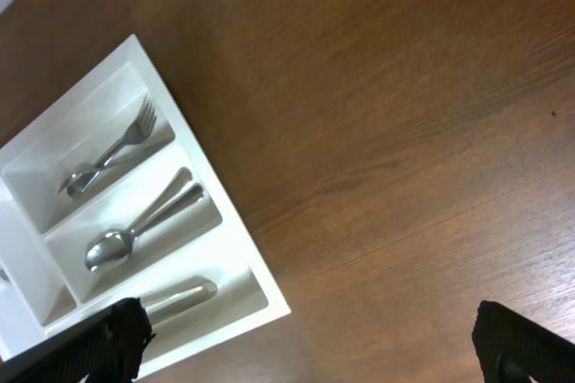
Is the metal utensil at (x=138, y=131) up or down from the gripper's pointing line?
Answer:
down
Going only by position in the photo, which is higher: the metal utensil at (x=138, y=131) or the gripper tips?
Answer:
the metal utensil at (x=138, y=131)
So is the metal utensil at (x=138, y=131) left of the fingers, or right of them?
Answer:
left
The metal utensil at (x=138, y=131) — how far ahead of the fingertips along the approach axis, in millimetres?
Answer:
339 mm
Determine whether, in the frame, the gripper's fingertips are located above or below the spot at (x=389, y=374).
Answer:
above
